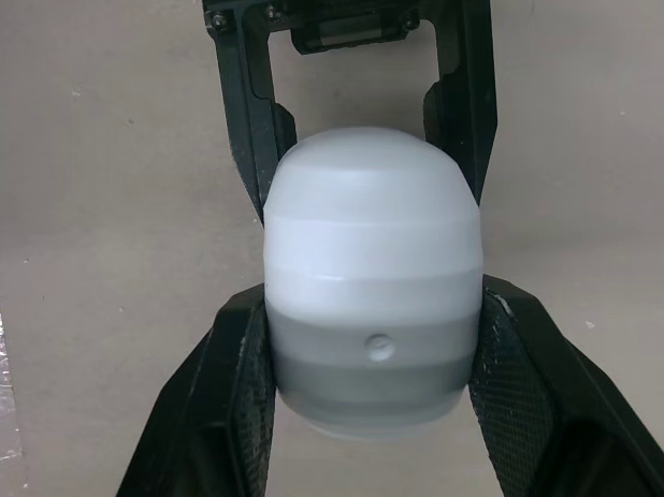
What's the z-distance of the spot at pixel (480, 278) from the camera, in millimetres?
81

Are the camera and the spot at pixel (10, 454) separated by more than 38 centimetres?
No

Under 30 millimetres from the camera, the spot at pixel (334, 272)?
No

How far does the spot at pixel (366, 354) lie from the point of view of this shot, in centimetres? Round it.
7

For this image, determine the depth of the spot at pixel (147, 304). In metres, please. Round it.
0.18

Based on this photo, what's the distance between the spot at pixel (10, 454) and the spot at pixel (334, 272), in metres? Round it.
0.21

